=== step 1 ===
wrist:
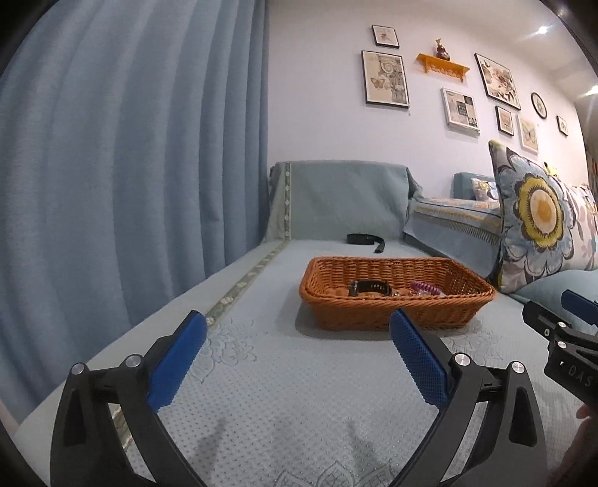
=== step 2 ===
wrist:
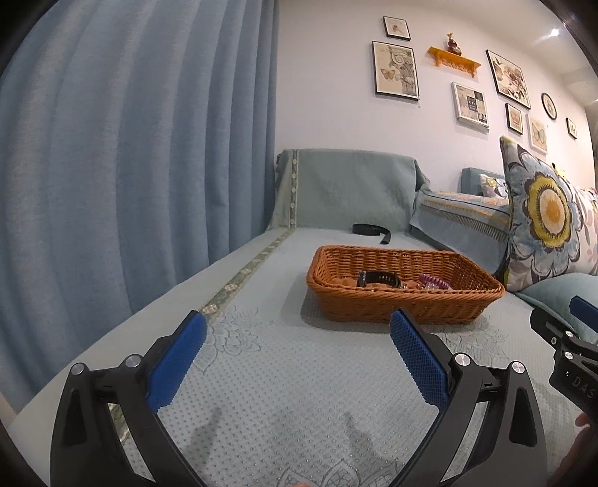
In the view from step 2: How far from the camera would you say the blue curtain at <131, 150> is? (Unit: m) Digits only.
0.359

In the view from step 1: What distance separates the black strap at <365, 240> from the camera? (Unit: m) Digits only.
1.070

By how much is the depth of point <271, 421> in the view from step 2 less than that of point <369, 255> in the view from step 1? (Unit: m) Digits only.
0.611

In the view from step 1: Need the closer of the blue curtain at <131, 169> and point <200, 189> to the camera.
blue curtain at <131, 169>

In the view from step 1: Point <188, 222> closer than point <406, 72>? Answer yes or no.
Yes.

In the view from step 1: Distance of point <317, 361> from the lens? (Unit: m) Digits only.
0.237

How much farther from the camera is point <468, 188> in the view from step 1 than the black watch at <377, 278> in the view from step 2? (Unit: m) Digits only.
0.790

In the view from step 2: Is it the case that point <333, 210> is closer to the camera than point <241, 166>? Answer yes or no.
No.

